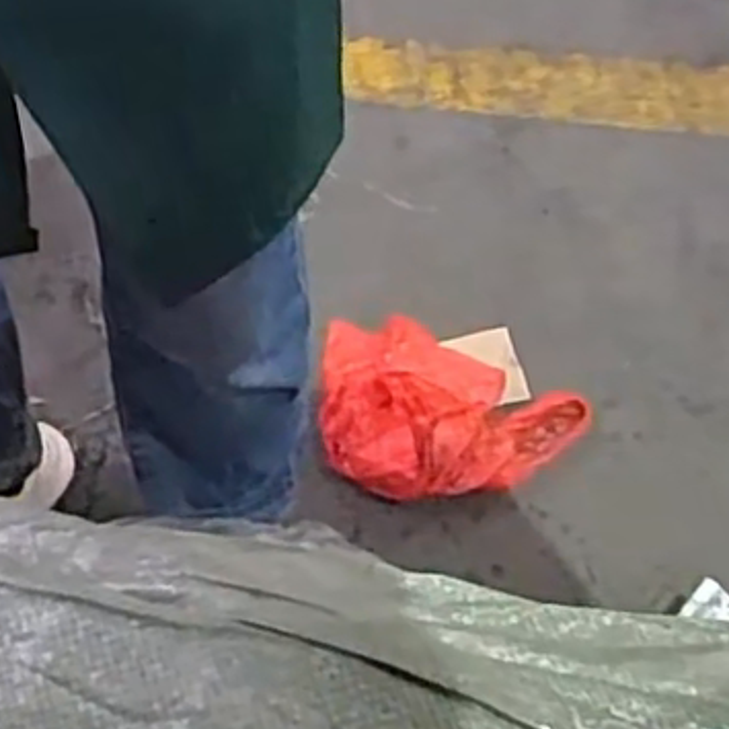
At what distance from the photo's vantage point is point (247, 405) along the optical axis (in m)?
0.78

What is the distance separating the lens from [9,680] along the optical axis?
0.40 meters

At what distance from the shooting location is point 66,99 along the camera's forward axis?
523 mm

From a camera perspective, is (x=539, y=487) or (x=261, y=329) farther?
(x=539, y=487)

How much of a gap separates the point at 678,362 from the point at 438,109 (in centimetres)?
38.8

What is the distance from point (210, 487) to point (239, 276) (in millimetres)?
281

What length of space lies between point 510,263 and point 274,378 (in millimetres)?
581

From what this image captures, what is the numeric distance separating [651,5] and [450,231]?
43.5 cm

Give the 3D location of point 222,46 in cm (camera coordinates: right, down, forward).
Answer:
(-6.3, -14.1, 52.6)

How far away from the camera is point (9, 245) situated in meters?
0.65

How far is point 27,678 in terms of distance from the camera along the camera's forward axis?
398 mm

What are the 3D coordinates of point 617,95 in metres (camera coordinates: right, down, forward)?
(0.283, -0.302, 1.347)

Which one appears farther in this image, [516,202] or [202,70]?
[516,202]

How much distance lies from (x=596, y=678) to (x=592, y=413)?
2.438ft

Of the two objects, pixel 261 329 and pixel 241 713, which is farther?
pixel 261 329

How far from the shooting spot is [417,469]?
1063 millimetres

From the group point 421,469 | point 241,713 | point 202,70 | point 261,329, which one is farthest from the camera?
point 421,469

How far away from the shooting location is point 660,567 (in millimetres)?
1026

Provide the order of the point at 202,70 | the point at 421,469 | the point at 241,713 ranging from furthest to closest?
the point at 421,469
the point at 202,70
the point at 241,713

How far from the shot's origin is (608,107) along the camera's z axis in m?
1.34

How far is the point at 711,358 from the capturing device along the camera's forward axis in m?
1.14

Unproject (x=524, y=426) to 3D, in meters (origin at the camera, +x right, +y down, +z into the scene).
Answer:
(0.147, 0.057, 1.103)

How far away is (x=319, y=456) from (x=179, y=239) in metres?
0.57
